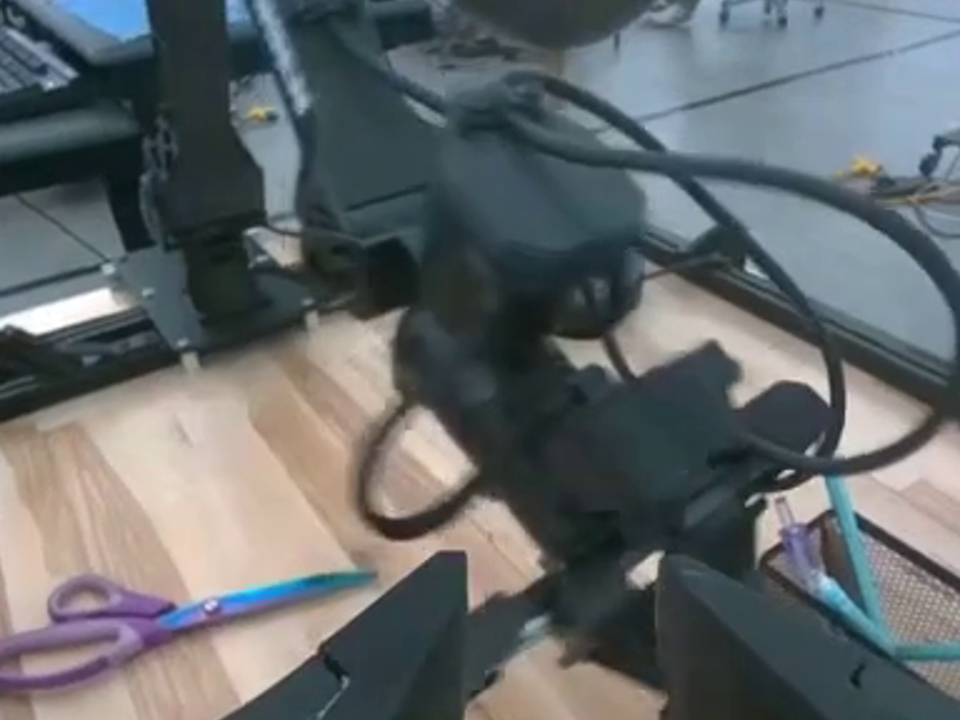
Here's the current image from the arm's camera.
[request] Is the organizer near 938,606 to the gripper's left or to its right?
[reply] right
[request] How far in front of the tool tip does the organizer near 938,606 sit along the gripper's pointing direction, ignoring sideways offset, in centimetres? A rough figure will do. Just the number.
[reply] 19
